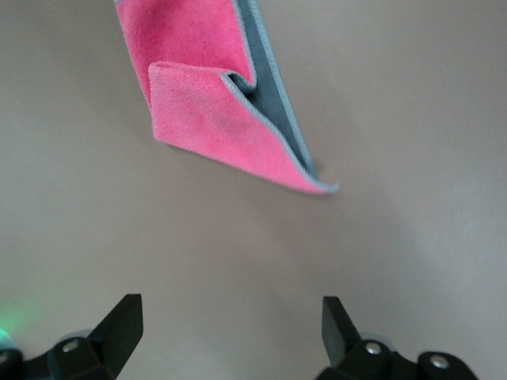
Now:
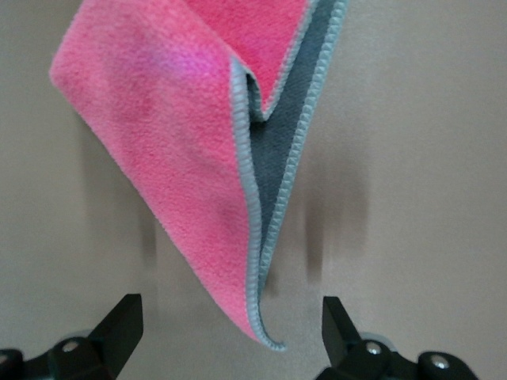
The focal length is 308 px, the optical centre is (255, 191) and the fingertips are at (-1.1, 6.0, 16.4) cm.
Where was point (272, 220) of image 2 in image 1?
[294, 133]
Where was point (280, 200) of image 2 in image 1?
[291, 120]
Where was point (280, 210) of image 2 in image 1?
[294, 125]
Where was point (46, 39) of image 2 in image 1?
[144, 122]
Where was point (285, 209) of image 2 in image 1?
[296, 123]
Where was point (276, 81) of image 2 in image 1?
[248, 64]
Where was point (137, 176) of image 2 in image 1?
[218, 155]
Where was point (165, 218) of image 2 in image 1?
[243, 165]
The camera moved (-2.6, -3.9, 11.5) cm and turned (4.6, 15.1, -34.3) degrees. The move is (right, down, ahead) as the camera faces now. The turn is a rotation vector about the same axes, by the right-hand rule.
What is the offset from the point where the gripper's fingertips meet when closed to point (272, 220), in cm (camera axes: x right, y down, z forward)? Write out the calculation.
Match in image 1: (294, 133)
Lens distortion: small
Corrected for the turn = (294, 133) rotated by (-4.6, -15.1, 34.3) degrees = (235, 165)
Shift in y = 165 - 220 = -55 px
Pixels from centre = 165 - 191 = -26 px
Depth = (focal length * move down - pixels from centre * move ahead) / shift = (308 * (-3.9) - (-26) * 11.5) / (-55) = (-1201.2 - (-299)) / (-55) = -902.2 / (-55) = 16.4 cm
Right of the camera = (x - centre x) * depth / focal length = (272 - 255) * 16.4 / 308 = 0.9 cm
Down from the camera = (y - centre y) * depth / focal length = (220 - 191) * 16.4 / 308 = 1.5 cm
From the fingertips = (right, down, depth) - fingertips = (0.9, 1.5, 16.4) - (-1.1, 6.0, 16.4) = (2.0, -4.5, 0.0) cm
Between the fingers? no
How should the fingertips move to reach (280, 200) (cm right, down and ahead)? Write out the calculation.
Match in image 1: (291, 120)
Lens distortion: small
Corrected for the turn = (291, 120) rotated by (-4.6, -15.1, 34.3) degrees = (240, 153)
Shift in y = 153 - 200 = -47 px
Pixels from centre = 153 - 191 = -38 px
Depth = (focal length * move down - pixels from centre * move ahead) / shift = (308 * (-3.9) - (-38) * 11.5) / (-47) = (-1201.2 - (-437)) / (-47) = -764.2 / (-47) = 16.3 cm
Right of the camera = (x - centre x) * depth / focal length = (280 - 255) * 16.3 / 308 = 1.3 cm
Down from the camera = (y - centre y) * depth / focal length = (200 - 191) * 16.3 / 308 = 0.5 cm
From the fingertips = (right, down, depth) - fingertips = (1.3, 0.5, 16.3) - (-1.1, 6.0, 16.4) = (2.4, -5.5, -0.1) cm
Between the fingers? no
